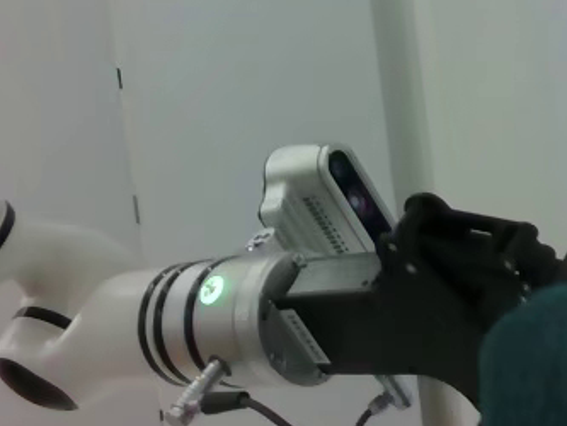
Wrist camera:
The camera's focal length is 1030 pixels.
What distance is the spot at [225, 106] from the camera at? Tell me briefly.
The range from the camera to the spot at [225, 106] is 57.4in.
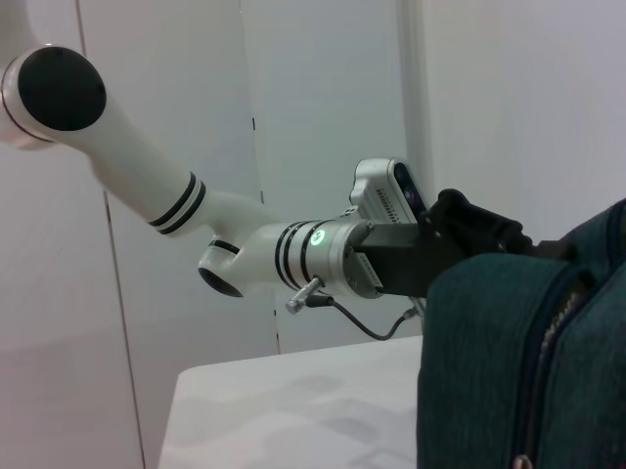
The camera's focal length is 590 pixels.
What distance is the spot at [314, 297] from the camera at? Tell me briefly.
The range from the camera to the spot at [314, 297] is 16.3in.
